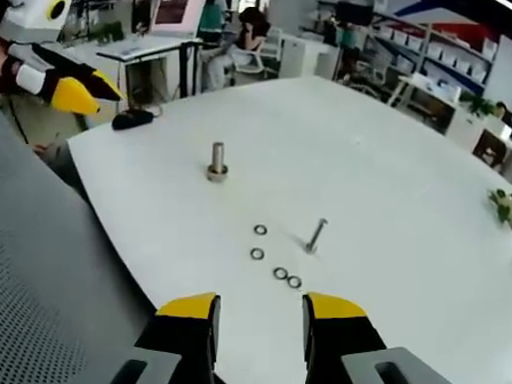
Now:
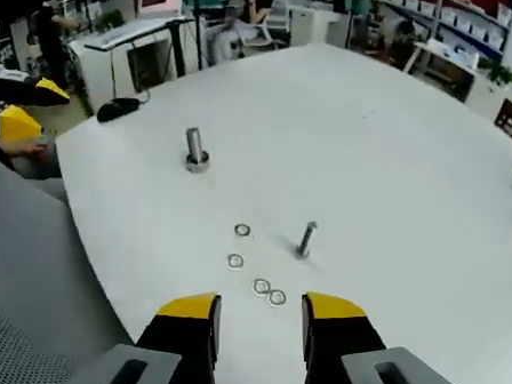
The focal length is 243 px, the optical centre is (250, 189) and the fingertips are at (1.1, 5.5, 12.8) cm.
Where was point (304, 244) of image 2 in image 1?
[314, 240]
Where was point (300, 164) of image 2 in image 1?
[304, 179]
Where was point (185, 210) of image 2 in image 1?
[209, 212]
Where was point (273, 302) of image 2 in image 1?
[291, 286]
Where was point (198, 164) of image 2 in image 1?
[218, 174]
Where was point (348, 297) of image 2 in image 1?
[348, 297]
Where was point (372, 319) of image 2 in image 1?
[370, 318]
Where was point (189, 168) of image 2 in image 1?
[209, 177]
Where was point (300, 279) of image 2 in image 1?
[312, 269]
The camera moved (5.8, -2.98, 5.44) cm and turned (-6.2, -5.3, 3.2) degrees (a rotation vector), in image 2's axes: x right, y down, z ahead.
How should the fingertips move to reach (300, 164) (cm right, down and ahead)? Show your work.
Match in image 1: (304, 179)
Lens distortion: small
Without the rotation = (304, 179) rotated by (6.2, 5.3, -3.2) degrees = (327, 148)
Parallax in x = 327 - 300 = 27 px
Pixels from centre = 327 - 250 = 77 px
Depth = (focal length * move right - pixels from centre * move ahead) / parallax = (243 * 5.8 - 77 * 5.44) / 27 = (1409.4 - 418.88) / 27 = 990.52 / 27 = 36.7 cm
Right of the camera = (x - centre x) * depth / focal length = (300 - 250) * 36.7 / 243 = 7.6 cm
Down from the camera = (y - centre y) * depth / focal length = (164 - 189) * 36.7 / 243 = -3.8 cm
From the fingertips = (right, down, depth) - fingertips = (7.6, -3.8, 36.7) - (1.1, 5.5, 12.8) = (6.5, -9.3, 23.9) cm
Would closing now pinch that exact spot? no
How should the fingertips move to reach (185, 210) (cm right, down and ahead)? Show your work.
Match in image 1: (209, 212)
Lens distortion: small
Without the rotation = (209, 212) rotated by (6.2, 5.3, -3.2) degrees = (233, 187)
Parallax in x = 233 - 185 = 48 px
Pixels from centre = 233 - 250 = -17 px
Depth = (focal length * move right - pixels from centre * move ahead) / parallax = (243 * 5.8 - (-17) * 5.44) / 48 = (1409.4 - (-92.48)) / 48 = 1501.88 / 48 = 31.3 cm
Right of the camera: about -8.6 cm
Down from the camera: about 2.9 cm
From the fingertips = (right, down, depth) - fingertips = (-8.6, 2.9, 31.3) - (1.1, 5.5, 12.8) = (-9.7, -2.6, 18.5) cm
Would closing now pinch that exact spot? no
